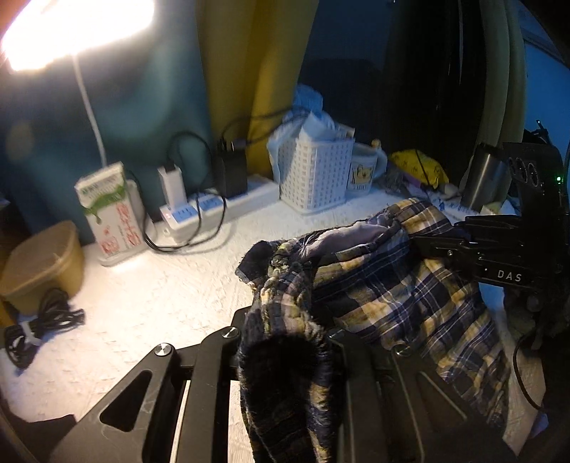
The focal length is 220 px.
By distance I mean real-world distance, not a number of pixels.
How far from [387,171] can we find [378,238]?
333 mm

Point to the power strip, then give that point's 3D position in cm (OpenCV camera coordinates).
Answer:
[218,209], at (-8.9, -3.6, 29.2)

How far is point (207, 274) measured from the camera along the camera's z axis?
23.5cm

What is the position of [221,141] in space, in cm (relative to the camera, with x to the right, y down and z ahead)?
(-8.6, -13.0, 27.9)

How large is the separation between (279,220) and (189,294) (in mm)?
163

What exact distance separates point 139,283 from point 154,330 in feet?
0.226

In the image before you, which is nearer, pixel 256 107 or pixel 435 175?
pixel 256 107

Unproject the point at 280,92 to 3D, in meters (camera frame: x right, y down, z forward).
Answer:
(-0.004, -0.203, 0.266)

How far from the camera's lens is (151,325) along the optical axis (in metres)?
0.176

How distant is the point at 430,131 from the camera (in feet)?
1.902

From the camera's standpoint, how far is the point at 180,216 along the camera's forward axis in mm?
277

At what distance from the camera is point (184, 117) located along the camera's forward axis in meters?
0.223

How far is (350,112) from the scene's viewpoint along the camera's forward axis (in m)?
0.415

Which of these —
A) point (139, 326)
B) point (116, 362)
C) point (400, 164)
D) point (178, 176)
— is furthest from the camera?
point (400, 164)

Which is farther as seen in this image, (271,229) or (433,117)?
(433,117)

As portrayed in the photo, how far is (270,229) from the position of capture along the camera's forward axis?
30.2 cm

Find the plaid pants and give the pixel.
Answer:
(403, 296)

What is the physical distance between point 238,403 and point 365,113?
1.867 ft

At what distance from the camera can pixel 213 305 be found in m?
0.205
